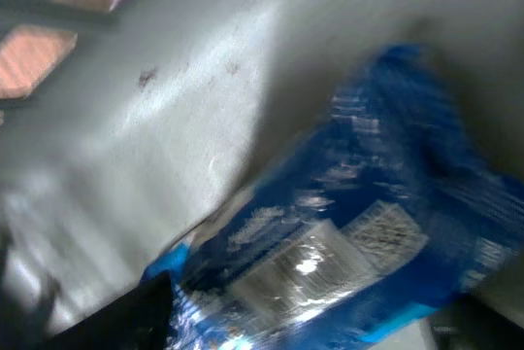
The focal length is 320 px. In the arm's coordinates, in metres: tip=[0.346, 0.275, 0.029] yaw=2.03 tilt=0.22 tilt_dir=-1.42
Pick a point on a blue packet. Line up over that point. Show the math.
Blue packet: pixel (377, 224)
Where the gripper would land: (294, 287)
Offset right in the picture ≈ 0.021 m
Offset up in the picture ≈ 0.035 m
Picture right, in the arm's axes = (cos(yaw), sin(yaw)) = (cos(2.03), sin(2.03)) = (-0.443, 0.896)
Picture up, in the arm's axes = (-sin(yaw), cos(yaw)) = (-0.896, -0.443)
Move = offset right × picture right + offset up × picture up = 0.021 × (-0.443, 0.896) + 0.035 × (-0.896, -0.443) = (-0.041, 0.003) m
Target = tip + move = (0.346, 0.275) + (-0.041, 0.003) = (0.305, 0.278) m
Distance to move = √((-0.041)² + 0.003²) = 0.041 m
Already lined up (within 0.02 m)? 0.041 ≥ 0.02, so no
